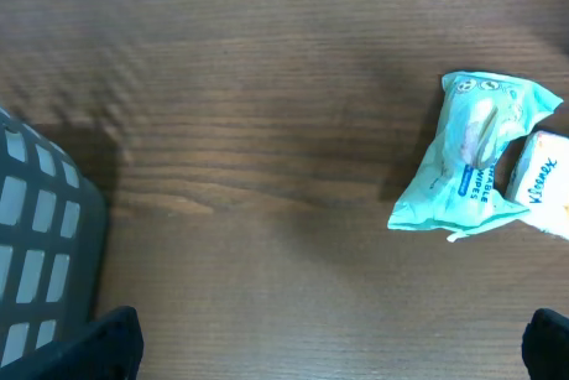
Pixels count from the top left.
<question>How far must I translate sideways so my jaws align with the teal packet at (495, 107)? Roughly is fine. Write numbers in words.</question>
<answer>Right by ten centimetres</answer>
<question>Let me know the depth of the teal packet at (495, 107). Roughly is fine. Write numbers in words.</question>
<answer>Twenty-four centimetres</answer>
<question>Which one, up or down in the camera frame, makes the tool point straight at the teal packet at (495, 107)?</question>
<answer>Up</answer>
